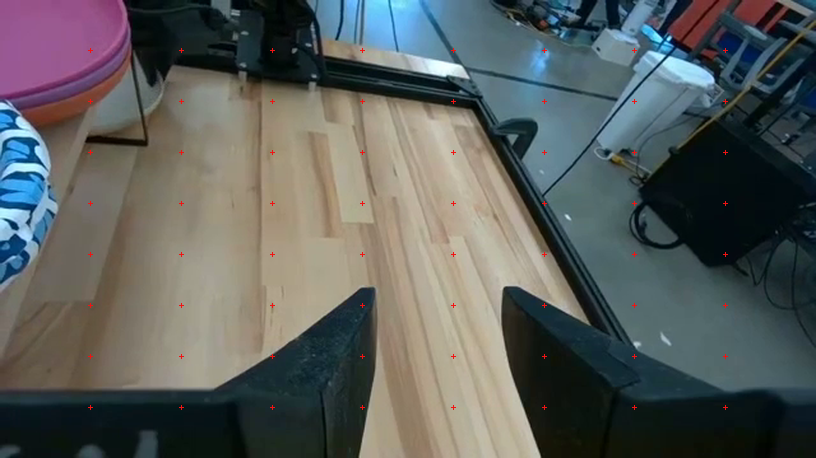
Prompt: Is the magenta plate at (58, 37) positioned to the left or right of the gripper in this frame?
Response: left

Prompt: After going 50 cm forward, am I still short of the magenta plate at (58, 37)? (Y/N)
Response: N.

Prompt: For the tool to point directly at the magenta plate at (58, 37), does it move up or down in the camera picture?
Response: up

